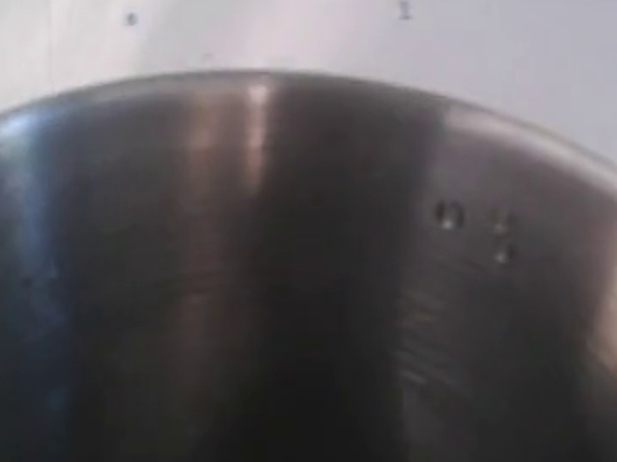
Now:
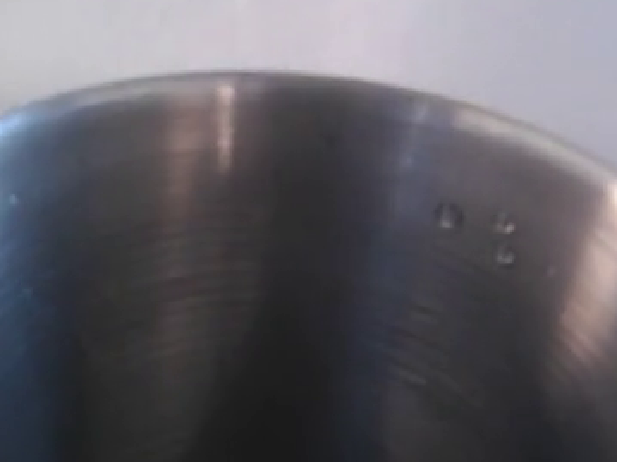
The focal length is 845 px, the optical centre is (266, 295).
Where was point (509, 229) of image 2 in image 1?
moved
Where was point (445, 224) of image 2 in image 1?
moved
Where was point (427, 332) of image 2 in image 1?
moved
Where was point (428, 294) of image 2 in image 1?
moved
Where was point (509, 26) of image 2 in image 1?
out of view
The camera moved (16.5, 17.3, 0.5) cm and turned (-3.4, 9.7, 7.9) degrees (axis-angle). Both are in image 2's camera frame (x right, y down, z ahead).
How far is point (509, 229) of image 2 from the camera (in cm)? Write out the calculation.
Same point in image 1: it moved, so can't triangulate
Depth by eye ≈ 11.4 cm
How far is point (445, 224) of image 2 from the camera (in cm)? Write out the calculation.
Same point in image 1: it moved, so can't triangulate
Depth by eye ≈ 11.9 cm
